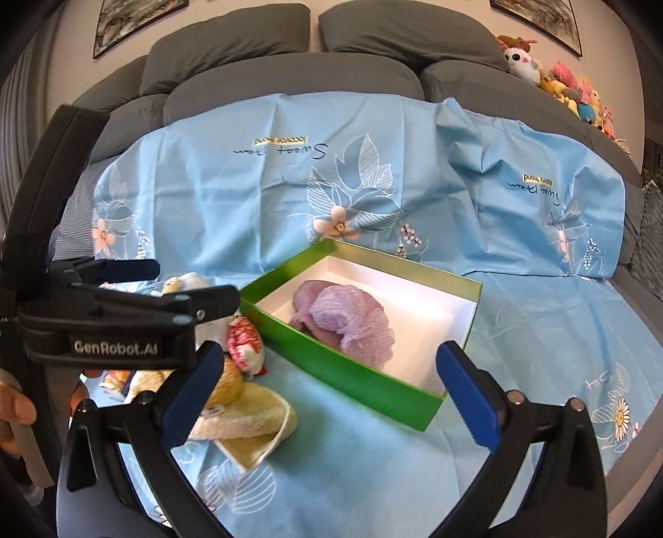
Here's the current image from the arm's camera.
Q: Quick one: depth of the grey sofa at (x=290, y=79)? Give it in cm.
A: around 47.0 centimetres
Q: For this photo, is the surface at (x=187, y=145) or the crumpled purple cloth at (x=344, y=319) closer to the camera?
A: the crumpled purple cloth at (x=344, y=319)
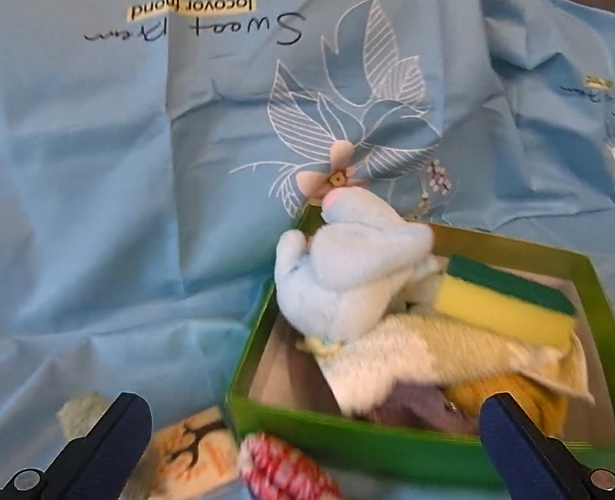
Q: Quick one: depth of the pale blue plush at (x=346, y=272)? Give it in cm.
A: around 22.5 centimetres
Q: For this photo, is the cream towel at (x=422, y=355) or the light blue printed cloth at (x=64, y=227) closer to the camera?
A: the cream towel
